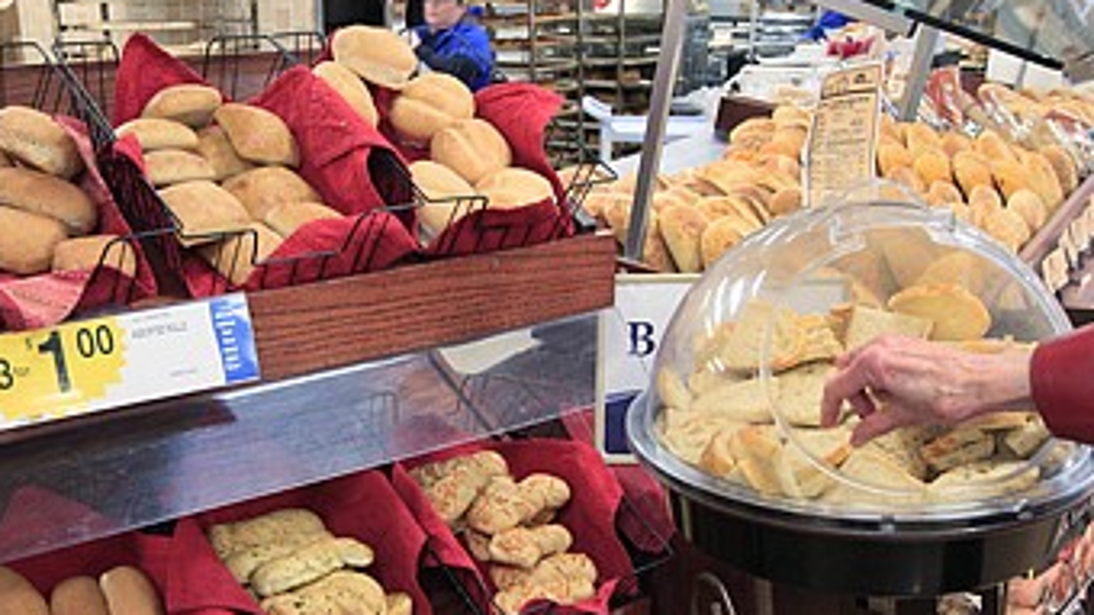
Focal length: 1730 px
Guess how far the price sign is from the lens.
Options: 250 centimeters | 166 centimeters | 110 centimeters
166 centimeters
What distance separates the clear plastic dome cover from the camera?
Options: 94 centimeters | 408 centimeters | 45 centimeters | 196 centimeters
196 centimeters
How far back from the lens is point (x=352, y=577)?
Options: 934 centimeters | 200 centimeters | 432 centimeters | 2020 centimeters
200 centimeters
From where this photo was taken, how far away is point (x=65, y=391)?
Options: 276 centimeters | 793 centimeters | 163 centimeters | 468 centimeters
163 centimeters
Please tell me the depth of point (x=384, y=288) as seen from the camera.
Options: 118 centimeters | 183 centimeters
183 centimeters
Quick one: depth of point (x=899, y=542)?
Options: 27 centimeters | 167 centimeters | 49 centimeters | 91 centimeters
167 centimeters
